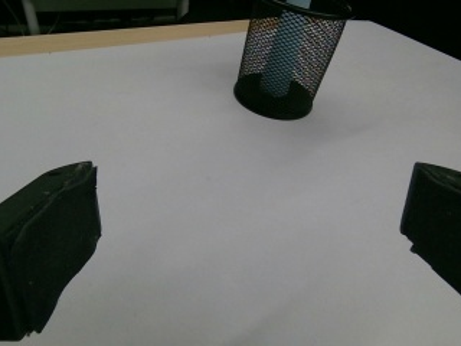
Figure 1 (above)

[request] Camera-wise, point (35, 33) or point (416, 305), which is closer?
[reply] Point (416, 305)
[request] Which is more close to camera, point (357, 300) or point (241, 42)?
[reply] Point (357, 300)
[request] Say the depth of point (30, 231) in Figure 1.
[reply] 2.4in
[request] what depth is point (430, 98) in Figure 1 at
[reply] 15.7in
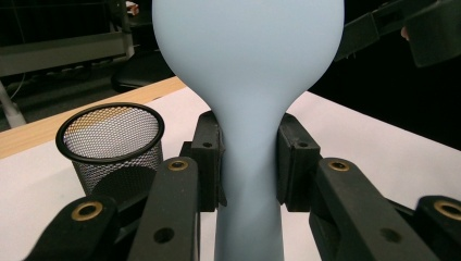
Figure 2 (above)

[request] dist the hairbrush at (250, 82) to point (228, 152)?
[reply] 1.1in
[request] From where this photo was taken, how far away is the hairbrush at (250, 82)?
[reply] 3.2in
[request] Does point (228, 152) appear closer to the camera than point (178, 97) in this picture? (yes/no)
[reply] Yes
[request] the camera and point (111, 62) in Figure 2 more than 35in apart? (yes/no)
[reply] Yes
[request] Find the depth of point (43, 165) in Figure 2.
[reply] 11.7in
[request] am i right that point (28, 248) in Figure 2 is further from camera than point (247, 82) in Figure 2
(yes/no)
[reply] Yes
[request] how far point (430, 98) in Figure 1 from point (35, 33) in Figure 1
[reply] 62.4in
